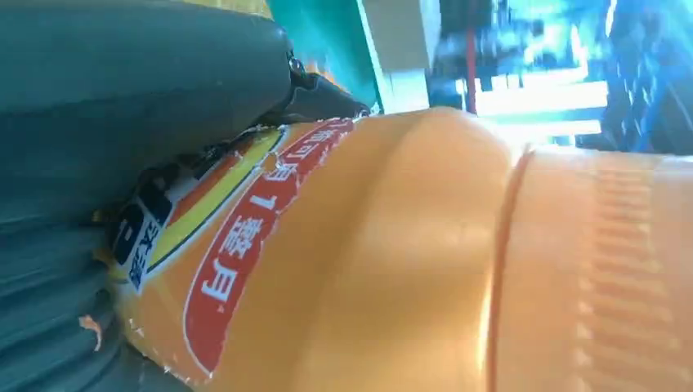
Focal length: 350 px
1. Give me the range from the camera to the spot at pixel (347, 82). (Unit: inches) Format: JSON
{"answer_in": 27.3}
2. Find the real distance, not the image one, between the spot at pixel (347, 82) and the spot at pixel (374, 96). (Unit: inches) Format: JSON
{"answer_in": 5.9}
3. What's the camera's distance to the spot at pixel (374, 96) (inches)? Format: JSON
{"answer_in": 32.7}
